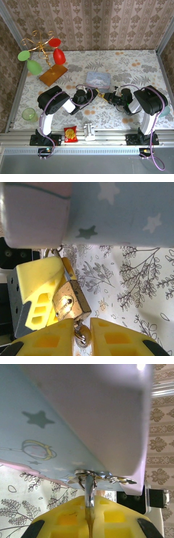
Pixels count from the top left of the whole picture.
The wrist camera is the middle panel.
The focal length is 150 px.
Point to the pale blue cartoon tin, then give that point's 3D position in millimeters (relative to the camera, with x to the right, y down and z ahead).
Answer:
(128, 210), at (12, -17, 43)

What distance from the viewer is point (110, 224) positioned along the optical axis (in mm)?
45

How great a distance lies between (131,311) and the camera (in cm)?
10.4

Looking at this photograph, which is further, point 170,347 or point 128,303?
point 128,303

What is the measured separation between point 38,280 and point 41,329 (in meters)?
0.041

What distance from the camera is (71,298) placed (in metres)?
0.099

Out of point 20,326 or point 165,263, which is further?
point 20,326

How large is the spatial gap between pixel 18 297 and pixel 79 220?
9.0cm

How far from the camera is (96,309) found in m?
0.154

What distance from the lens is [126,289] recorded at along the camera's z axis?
109mm

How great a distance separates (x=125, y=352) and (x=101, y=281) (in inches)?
3.38

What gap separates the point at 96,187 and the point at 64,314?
85 mm

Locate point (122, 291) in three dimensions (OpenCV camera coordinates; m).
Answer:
(0.027, 0.018, 0.113)

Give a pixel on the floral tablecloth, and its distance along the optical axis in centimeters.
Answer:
(154, 291), 8.6 centimeters

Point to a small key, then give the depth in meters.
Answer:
(80, 336), 0.097 meters

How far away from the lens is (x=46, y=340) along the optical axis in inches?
2.83

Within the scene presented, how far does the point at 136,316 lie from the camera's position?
0.325 feet

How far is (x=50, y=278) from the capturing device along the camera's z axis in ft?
0.342

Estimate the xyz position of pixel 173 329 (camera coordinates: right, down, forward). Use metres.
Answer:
(0.044, 0.031, 0.075)

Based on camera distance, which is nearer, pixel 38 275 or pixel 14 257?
pixel 38 275
